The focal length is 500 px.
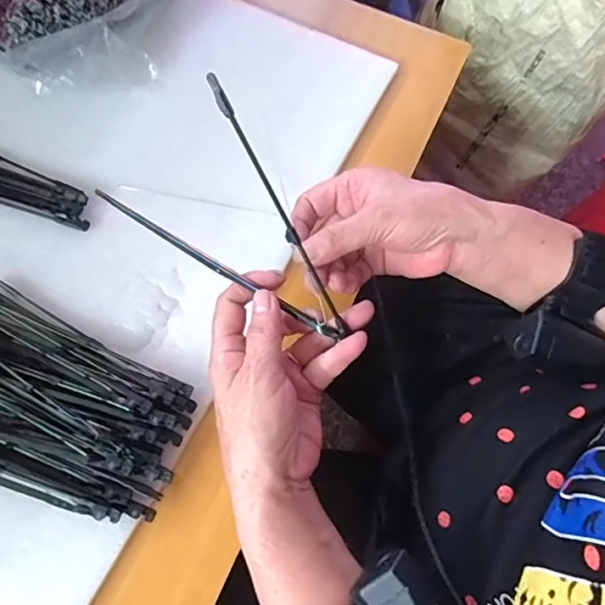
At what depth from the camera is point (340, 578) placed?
11.34 inches

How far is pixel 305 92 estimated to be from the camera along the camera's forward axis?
1.637 feet

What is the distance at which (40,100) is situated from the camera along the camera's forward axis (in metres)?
0.45

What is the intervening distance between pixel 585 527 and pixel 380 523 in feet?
0.70

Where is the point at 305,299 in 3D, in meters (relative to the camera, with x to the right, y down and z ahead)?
(0.002, -0.002, 0.344)

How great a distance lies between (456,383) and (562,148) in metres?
0.39

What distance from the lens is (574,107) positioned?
0.60 m

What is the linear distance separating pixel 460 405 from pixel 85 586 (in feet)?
0.97

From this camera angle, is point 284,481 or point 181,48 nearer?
point 284,481

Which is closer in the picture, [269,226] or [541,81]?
[269,226]

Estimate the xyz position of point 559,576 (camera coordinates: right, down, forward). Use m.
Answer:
(0.119, 0.126, 0.228)

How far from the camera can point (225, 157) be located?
45.6 centimetres

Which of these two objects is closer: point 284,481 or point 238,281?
point 284,481

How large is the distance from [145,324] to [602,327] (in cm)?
34.0

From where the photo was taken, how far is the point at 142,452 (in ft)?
1.09

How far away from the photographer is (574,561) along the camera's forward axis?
0.741 feet

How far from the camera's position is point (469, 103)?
66.9cm

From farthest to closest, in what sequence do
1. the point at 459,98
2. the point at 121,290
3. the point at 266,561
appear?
1. the point at 459,98
2. the point at 121,290
3. the point at 266,561

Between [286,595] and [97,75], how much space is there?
449mm

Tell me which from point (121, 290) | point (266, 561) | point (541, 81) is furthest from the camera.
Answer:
point (541, 81)

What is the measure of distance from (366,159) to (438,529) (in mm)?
346

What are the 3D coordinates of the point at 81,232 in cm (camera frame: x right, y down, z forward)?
(-18.4, -5.8, 41.7)

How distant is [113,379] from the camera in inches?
13.82
